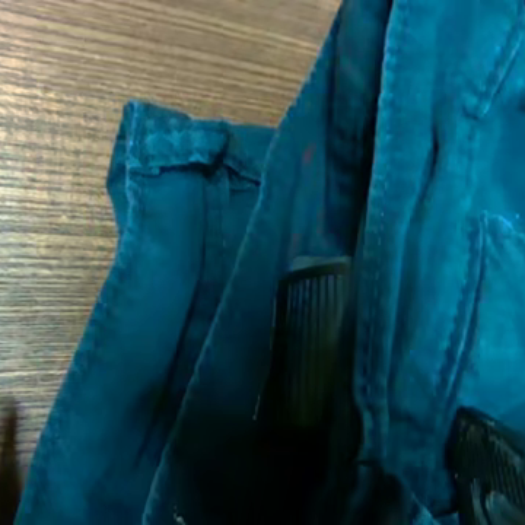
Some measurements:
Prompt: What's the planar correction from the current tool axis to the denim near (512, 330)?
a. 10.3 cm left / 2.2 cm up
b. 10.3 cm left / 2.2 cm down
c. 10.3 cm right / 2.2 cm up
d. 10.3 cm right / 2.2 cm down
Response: d.

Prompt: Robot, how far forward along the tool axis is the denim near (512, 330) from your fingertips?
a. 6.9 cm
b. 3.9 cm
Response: a.

